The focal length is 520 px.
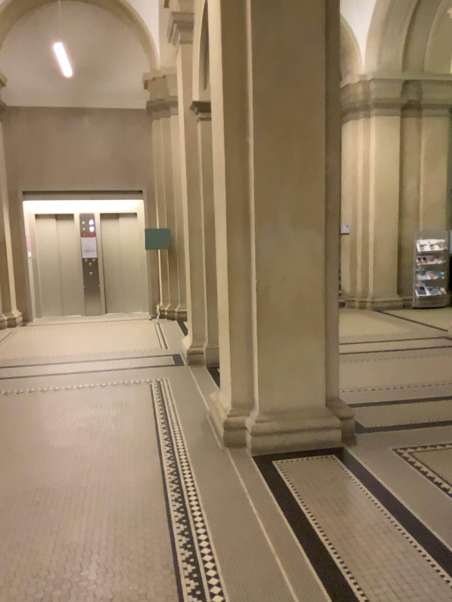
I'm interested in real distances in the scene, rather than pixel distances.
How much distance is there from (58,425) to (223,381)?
153cm

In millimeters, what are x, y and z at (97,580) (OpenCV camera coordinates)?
(-615, 1343, 2487)

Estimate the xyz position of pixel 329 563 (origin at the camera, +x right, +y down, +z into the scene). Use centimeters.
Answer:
(51, 129, 255)

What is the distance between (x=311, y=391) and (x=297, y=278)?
90 cm

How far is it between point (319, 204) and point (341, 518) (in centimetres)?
215

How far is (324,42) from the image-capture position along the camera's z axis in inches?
145

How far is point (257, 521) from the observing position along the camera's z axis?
295 cm

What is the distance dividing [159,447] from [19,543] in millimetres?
1366

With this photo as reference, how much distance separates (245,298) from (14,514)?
6.88 feet

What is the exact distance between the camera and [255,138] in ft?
12.2

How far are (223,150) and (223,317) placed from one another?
50.8 inches

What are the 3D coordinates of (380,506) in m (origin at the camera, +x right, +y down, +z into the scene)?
(0.91, 1.22, 3.06)

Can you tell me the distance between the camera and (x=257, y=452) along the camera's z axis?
3.83 m

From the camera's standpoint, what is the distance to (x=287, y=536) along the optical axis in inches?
110

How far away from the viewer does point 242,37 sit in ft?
12.2

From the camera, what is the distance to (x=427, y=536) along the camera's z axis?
2.75 meters

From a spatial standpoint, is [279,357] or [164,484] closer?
[164,484]

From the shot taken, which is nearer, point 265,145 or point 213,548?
point 213,548

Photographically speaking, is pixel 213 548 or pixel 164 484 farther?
pixel 164 484

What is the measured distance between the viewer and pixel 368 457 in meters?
3.74

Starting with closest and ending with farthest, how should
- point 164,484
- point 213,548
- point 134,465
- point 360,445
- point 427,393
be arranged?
1. point 213,548
2. point 164,484
3. point 134,465
4. point 360,445
5. point 427,393

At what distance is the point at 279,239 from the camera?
3.81m

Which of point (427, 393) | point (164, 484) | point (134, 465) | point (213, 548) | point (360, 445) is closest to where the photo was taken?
point (213, 548)
